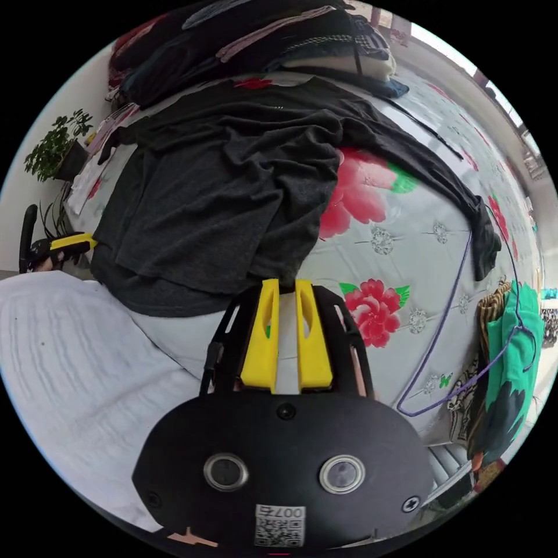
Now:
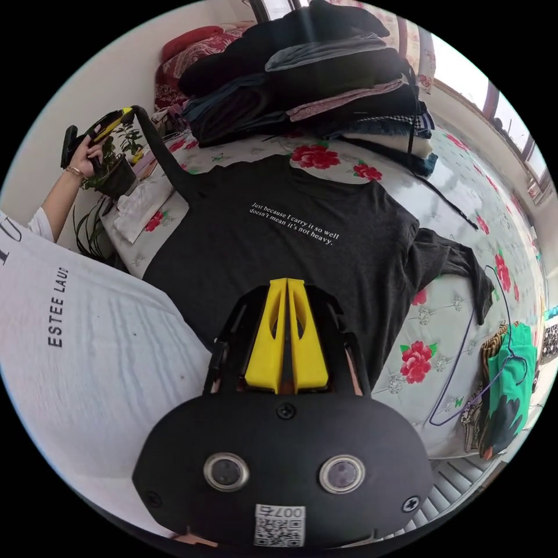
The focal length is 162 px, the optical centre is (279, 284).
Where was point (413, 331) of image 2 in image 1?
[363, 262]
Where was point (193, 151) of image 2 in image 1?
[137, 115]
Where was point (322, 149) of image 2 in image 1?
[259, 79]
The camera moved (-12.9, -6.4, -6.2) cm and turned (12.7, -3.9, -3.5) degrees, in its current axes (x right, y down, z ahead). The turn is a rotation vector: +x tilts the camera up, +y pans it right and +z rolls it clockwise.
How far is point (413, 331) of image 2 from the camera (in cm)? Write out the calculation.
Match in image 1: (363, 262)
Lens distortion: too large to triangulate
Depth by eye ≈ 21.7 cm
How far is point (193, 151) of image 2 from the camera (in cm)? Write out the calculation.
Match in image 1: (137, 115)
Lens distortion: too large to triangulate
Depth by eye ≈ 46.4 cm
